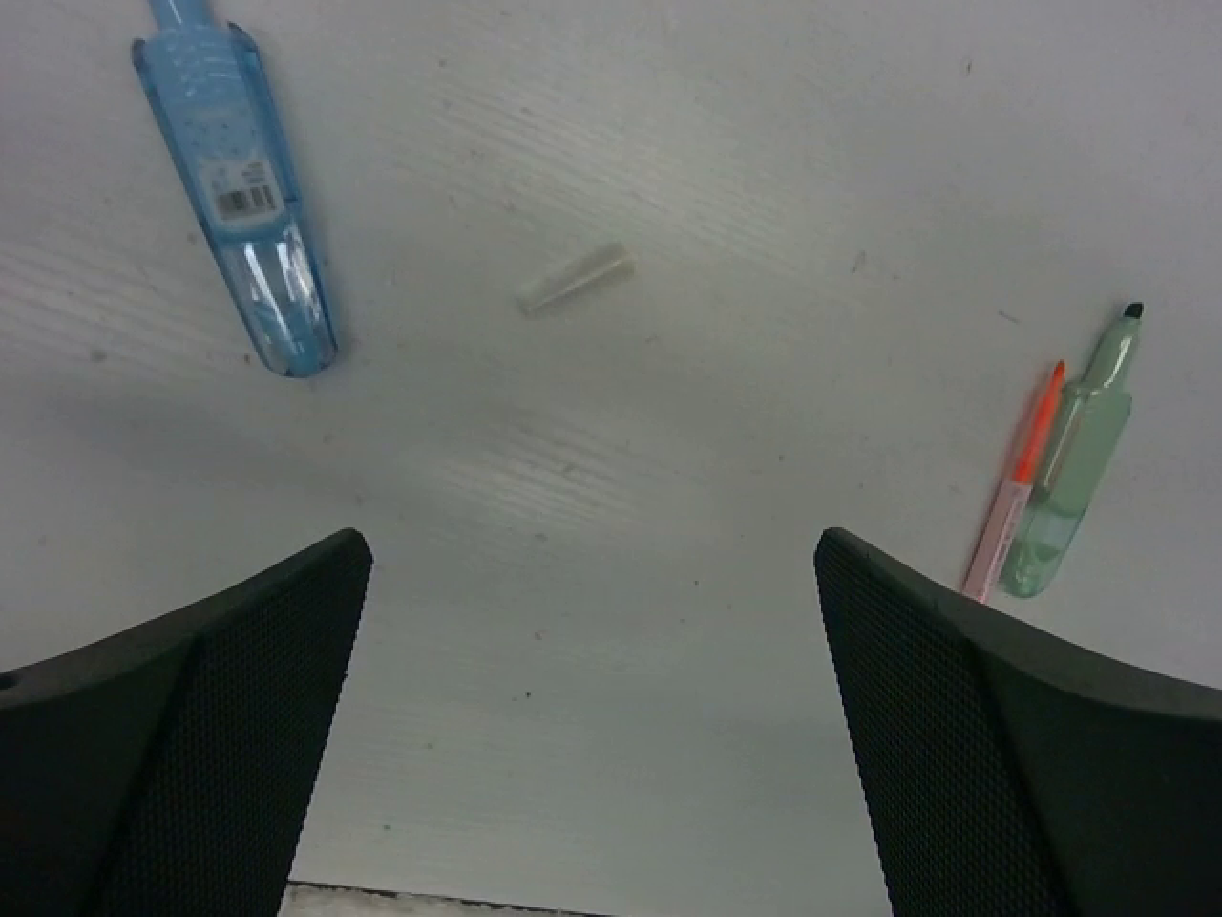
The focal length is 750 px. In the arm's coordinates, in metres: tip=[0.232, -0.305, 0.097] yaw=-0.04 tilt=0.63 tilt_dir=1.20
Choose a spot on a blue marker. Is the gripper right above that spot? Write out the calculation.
Blue marker: pixel (201, 67)
Spot straight below the gripper: (526, 472)
Offset right in the image ~ -0.075 m
Offset up in the image ~ 0.106 m
Image right, in the arm's axes = (cos(yaw), sin(yaw)) = (cos(-0.04), sin(-0.04)) = (0.999, -0.040)
Image up, in the arm's axes = (-sin(yaw), cos(yaw)) = (0.040, 0.999)
Move = offset right * image right + offset up * image up = -0.075 * (0.999, -0.040) + 0.106 * (0.040, 0.999) = (-0.071, 0.109) m
Target = tip + move = (0.232, -0.305) + (-0.071, 0.109) = (0.161, -0.196) m
Distance to move = sqrt((-0.071)**2 + 0.109**2) = 0.130 m
Lined up (within 0.02 m)? 0.130 >= 0.02, so no
